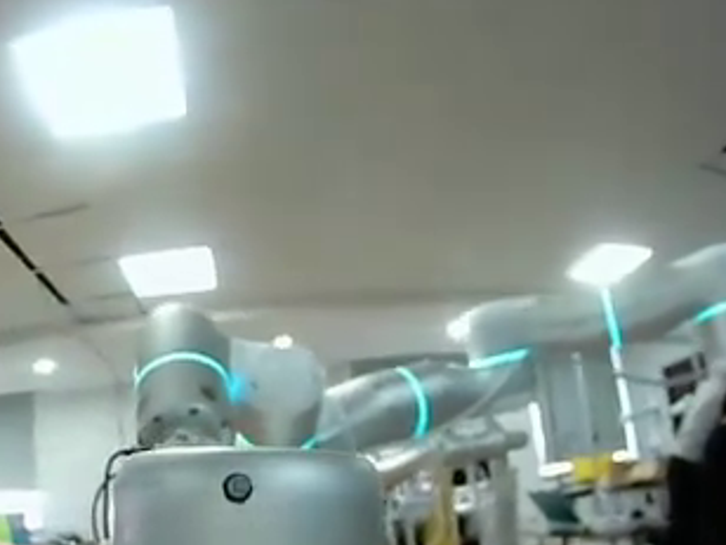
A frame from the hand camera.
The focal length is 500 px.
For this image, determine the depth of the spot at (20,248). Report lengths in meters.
2.49

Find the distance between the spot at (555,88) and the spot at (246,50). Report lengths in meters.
1.45

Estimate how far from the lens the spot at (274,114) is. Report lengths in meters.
2.19

